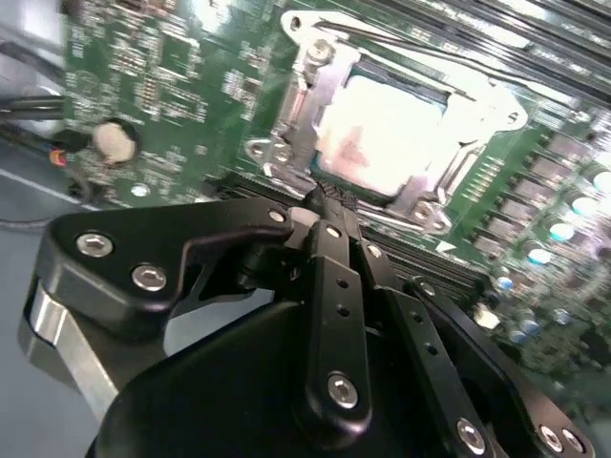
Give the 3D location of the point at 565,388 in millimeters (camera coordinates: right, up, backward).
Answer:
(148, -91, -211)

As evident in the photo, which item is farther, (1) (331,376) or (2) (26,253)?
(2) (26,253)

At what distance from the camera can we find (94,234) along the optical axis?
72 mm

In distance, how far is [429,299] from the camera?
0.113 meters

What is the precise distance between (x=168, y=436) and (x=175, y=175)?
0.518 feet

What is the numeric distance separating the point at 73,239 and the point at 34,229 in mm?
139

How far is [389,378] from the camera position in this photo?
0.080 metres

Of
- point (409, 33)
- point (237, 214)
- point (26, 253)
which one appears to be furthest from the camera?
point (26, 253)

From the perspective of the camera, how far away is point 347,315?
0.271 ft

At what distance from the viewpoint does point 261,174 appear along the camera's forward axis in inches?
7.22

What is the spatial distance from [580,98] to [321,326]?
0.464 ft

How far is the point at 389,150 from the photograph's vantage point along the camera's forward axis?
0.159 meters

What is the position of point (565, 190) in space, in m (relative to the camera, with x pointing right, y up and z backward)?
(0.114, 0.016, -0.163)

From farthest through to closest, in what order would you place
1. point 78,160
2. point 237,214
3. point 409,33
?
point 78,160 > point 409,33 > point 237,214

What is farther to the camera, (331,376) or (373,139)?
(373,139)

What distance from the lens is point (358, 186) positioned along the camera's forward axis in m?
0.173

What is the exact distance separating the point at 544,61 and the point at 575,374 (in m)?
0.173

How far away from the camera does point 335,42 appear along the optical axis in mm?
144

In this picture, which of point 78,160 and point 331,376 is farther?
point 78,160

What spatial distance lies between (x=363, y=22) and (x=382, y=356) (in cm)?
12.1

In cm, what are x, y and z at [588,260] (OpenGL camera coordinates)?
(13.5, -1.6, -17.7)

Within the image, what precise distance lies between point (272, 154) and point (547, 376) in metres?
0.203

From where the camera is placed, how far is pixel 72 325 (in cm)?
6.7
